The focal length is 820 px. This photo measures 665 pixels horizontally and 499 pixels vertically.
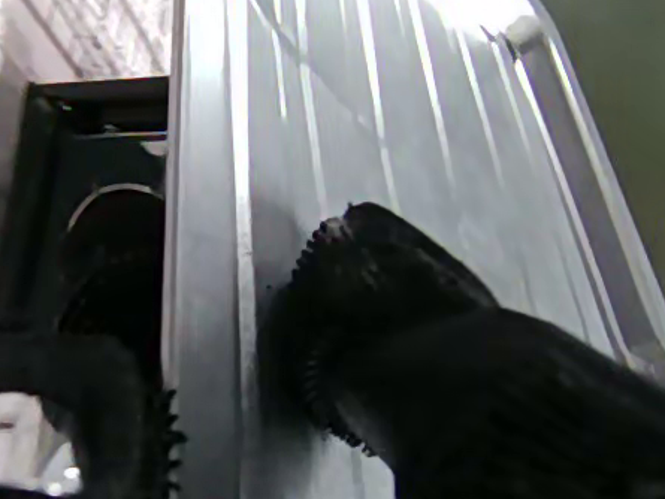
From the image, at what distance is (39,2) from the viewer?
1.314 feet

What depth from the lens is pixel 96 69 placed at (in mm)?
466

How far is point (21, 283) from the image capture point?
0.32 meters

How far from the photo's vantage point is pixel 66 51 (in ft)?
1.41
